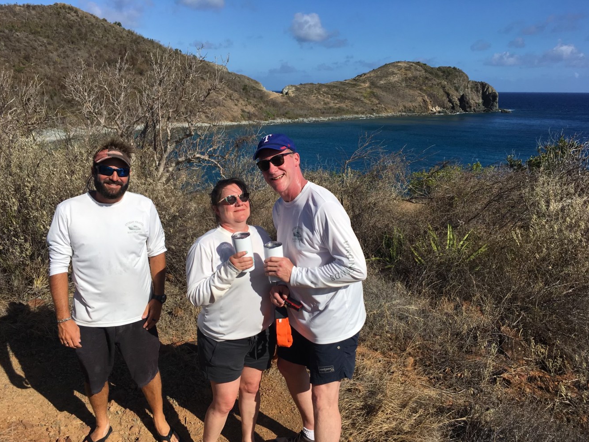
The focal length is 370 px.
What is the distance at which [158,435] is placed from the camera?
2.50m

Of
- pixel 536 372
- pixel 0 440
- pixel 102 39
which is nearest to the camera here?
pixel 0 440

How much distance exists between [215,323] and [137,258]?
0.65 meters

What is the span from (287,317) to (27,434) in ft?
6.81

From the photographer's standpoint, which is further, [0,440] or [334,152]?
[334,152]

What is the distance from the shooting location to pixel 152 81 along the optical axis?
8.61m

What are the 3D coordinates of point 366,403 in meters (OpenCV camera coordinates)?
(0.54, 1.37, 2.77)

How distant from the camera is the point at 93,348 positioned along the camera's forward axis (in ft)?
7.09

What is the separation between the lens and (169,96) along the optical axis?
7.68 m

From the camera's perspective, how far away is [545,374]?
128 inches

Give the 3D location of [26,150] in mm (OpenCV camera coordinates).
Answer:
(-3680, -974, 5074)

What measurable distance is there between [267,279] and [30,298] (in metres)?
3.46

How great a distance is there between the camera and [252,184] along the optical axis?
889cm

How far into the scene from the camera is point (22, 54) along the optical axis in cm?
3669

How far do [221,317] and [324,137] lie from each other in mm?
42123

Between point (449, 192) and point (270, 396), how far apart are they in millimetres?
5099

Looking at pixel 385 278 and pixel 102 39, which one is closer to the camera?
pixel 385 278

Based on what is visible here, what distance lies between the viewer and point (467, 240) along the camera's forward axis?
202 inches

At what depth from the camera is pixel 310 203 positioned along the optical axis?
1801 mm

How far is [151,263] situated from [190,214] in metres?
2.93

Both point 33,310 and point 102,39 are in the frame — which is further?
point 102,39

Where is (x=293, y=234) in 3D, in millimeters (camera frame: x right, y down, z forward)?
(-5, 67, 1896)

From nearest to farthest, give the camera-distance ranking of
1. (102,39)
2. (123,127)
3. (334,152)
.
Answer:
(123,127)
(334,152)
(102,39)
